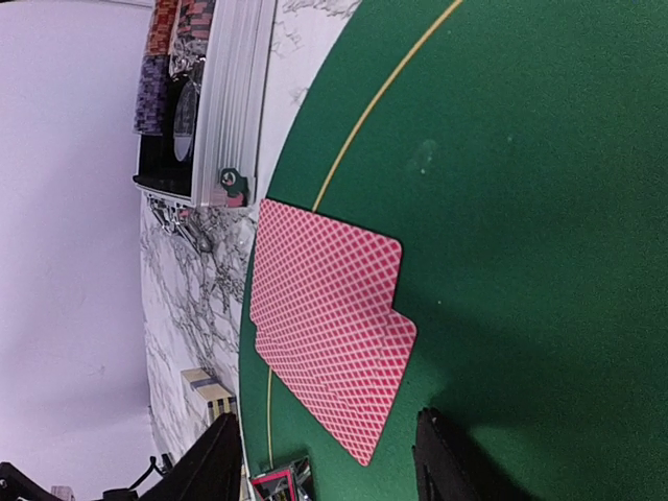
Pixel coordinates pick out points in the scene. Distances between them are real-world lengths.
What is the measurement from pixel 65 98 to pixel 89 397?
1.697ft

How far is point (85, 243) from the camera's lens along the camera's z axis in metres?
0.48

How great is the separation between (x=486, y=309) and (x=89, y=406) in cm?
72.3

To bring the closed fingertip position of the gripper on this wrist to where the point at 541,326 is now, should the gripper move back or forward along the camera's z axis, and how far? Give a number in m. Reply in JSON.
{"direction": "back", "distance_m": 0.024}

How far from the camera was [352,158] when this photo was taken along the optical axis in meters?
0.12

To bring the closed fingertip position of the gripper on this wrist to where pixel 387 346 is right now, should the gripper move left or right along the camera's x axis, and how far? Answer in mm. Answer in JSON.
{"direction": "right", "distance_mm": 18}

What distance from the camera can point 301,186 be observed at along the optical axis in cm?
14.4

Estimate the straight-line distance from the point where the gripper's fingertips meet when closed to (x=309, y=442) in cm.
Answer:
6.3

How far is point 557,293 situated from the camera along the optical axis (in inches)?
2.64

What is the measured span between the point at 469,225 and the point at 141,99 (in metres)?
0.29

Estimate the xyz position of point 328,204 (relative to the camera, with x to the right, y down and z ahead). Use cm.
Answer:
(0.1, -1.6, 13.0)

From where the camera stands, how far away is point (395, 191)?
4.11 inches

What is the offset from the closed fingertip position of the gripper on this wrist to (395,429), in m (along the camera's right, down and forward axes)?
(0.021, 0.007, 0.012)

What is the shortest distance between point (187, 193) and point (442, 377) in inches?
5.68

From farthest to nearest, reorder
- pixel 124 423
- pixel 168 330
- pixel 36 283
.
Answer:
1. pixel 124 423
2. pixel 36 283
3. pixel 168 330

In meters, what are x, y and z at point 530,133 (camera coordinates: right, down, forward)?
(0.047, -0.026, 0.070)

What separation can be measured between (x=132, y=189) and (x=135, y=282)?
6.06 inches

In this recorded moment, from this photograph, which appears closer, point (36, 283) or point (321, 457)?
point (321, 457)

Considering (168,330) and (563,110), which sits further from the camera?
(168,330)

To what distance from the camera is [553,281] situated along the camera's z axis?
2.67 inches

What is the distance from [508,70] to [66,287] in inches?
24.44

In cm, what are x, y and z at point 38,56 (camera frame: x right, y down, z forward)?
(-41.9, -27.8, 35.5)

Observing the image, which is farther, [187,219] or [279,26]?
[187,219]

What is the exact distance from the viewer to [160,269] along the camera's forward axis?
0.38 metres

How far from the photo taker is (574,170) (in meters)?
0.06

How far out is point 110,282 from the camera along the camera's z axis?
20.31 inches

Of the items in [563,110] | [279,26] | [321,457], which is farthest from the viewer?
[279,26]
